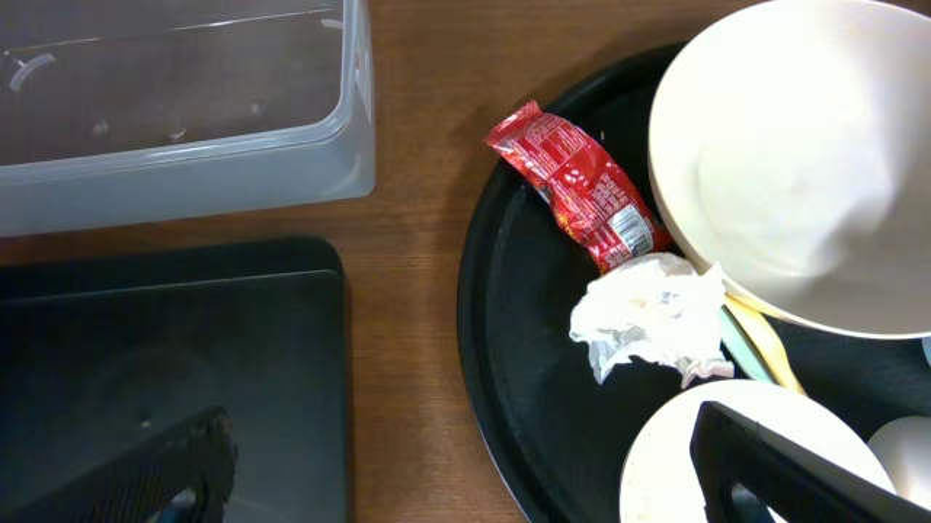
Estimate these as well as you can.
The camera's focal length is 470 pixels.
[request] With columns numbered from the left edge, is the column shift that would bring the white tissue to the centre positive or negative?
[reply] Negative
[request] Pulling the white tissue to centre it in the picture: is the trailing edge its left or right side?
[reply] Right
